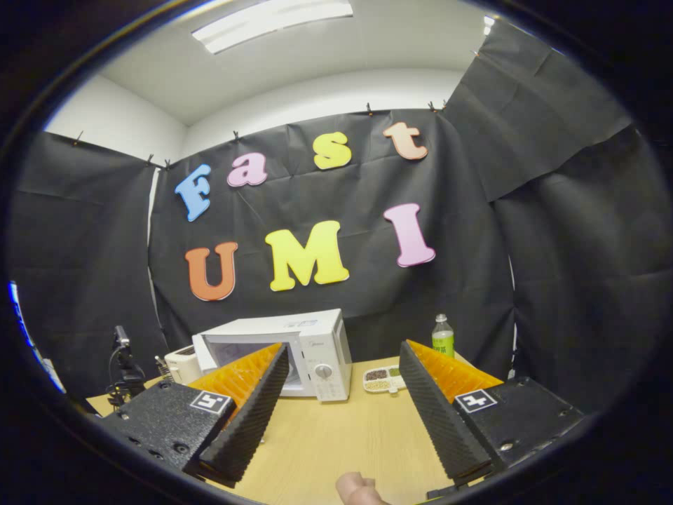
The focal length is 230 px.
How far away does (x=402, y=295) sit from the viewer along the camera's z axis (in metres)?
0.876

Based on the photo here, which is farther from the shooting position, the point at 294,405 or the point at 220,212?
the point at 220,212

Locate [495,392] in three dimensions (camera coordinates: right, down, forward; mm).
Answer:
(71, 69, 61)

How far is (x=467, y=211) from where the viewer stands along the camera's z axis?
2.861ft

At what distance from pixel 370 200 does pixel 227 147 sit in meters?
0.925

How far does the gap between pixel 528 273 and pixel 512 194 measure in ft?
1.217

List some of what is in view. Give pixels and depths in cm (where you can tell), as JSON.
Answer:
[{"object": "white microwave", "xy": [306, 348], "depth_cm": 48.7}, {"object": "wooden table", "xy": [334, 435]}, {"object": "green bottle", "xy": [442, 337], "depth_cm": 52.3}, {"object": "white compartment dish", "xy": [385, 379], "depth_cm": 55.9}]

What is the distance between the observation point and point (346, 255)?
0.953m

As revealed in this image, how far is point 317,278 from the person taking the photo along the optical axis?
949 millimetres

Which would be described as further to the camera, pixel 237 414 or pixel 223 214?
pixel 223 214

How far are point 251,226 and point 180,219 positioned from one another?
1.548 feet

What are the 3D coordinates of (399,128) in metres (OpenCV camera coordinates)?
(0.340, -0.763, 1.015)

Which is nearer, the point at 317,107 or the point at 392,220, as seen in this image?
the point at 392,220

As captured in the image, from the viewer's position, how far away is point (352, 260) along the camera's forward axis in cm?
94.4

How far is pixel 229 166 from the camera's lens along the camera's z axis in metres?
1.066

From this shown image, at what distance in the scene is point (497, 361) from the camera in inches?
29.17

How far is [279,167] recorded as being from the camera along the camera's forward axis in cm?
104.9

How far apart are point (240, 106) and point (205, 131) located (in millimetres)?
411
